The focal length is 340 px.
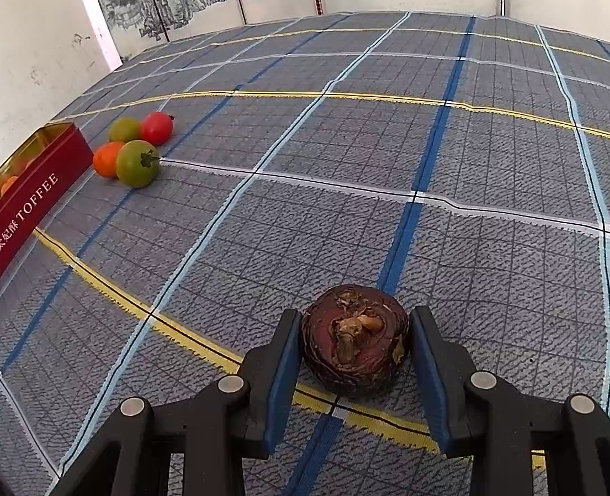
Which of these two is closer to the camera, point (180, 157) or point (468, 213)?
point (468, 213)

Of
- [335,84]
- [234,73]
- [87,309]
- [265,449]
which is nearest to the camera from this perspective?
[265,449]

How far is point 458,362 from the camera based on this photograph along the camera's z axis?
82 millimetres

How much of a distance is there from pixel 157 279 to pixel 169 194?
0.075 metres

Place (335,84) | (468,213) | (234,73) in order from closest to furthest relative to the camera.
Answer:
(468,213)
(335,84)
(234,73)

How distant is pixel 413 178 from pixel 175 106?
29.5 cm

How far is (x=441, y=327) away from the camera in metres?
0.122

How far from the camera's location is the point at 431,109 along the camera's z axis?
22.2 centimetres

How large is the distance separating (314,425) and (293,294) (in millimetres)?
58

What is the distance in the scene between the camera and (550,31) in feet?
1.060

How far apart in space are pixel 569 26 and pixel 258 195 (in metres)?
0.802

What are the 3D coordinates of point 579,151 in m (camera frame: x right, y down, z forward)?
(0.177, -0.063, 0.161)

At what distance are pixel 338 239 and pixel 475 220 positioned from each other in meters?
0.068

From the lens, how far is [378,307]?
0.111 meters

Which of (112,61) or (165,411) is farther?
(112,61)

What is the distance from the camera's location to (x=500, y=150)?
177mm

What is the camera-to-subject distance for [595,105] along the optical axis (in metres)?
0.189

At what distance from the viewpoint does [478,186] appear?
0.535 ft

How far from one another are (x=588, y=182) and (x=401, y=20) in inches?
15.94

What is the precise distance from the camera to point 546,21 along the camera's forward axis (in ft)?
1.624

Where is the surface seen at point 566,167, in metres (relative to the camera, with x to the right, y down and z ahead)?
(0.155, -0.048, 0.155)

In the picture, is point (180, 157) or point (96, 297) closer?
point (96, 297)

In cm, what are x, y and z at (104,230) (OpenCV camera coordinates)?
(-15.1, -1.1, 22.2)
